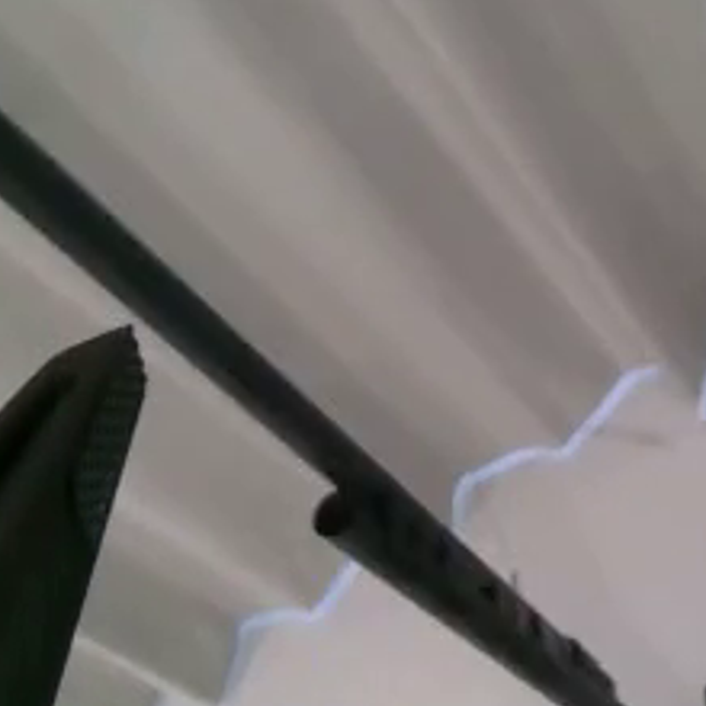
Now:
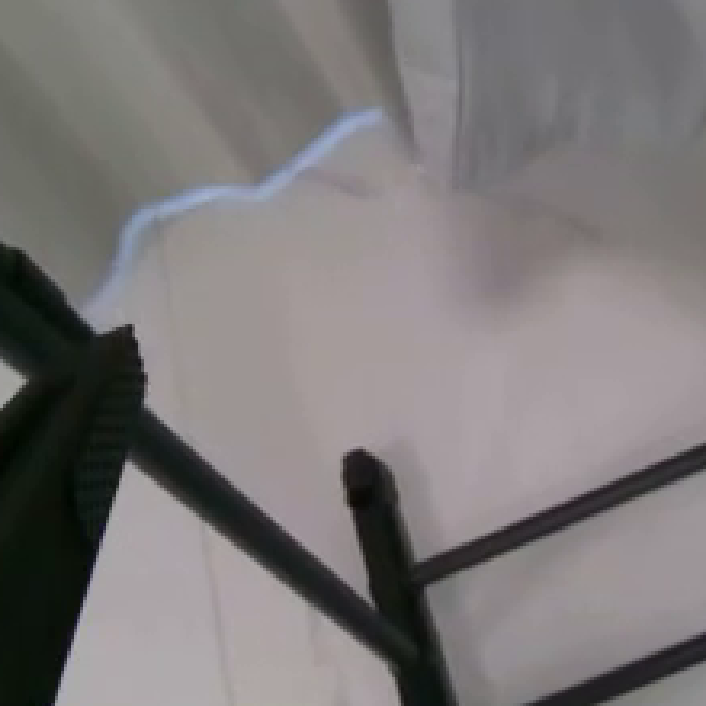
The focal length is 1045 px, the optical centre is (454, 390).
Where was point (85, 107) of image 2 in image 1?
[428, 410]
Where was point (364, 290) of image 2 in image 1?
[683, 530]
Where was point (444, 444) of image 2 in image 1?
out of view
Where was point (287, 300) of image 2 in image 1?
[616, 544]
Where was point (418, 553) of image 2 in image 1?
out of view
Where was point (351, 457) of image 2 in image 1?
out of view
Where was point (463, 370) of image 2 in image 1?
out of view
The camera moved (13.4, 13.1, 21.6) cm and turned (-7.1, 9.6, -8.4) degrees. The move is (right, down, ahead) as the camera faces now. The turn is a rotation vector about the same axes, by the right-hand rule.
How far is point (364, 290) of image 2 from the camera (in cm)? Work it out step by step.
Same point in image 1: (683, 530)
Lens distortion: small
With the camera's turn undone = (683, 530) rotated by (7.1, -9.6, 8.4) degrees = (491, 417)
Parallax in x = 491 − 364 = 127 px
Pixels from centre = 491 − 454 = 37 px
Depth = (focal length × move right − pixels from centre × move ahead) / parallax = (1045 × 13.4 − 37 × 21.6) / 127 = (14003 − 799.2) / 127 = 13203.8 / 127 = 104.0 cm
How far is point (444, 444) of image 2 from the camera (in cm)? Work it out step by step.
Same point in image 1: out of view, so can't triangulate
Depth ≈ 91.2 cm
